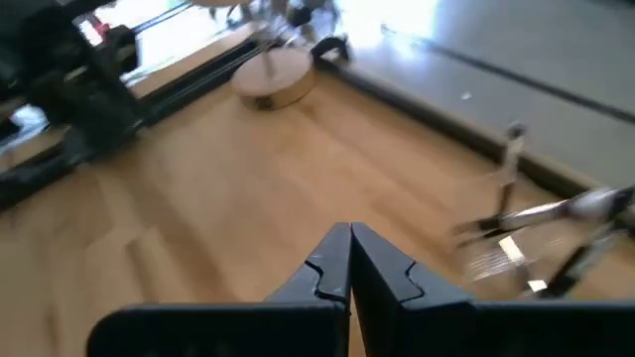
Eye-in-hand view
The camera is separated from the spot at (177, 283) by 36.9 centimetres.
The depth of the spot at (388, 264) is 7.5 centimetres.
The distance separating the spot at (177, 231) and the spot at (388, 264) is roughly 39.9 centimetres.
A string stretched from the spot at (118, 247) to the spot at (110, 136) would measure 21.6 centimetres.
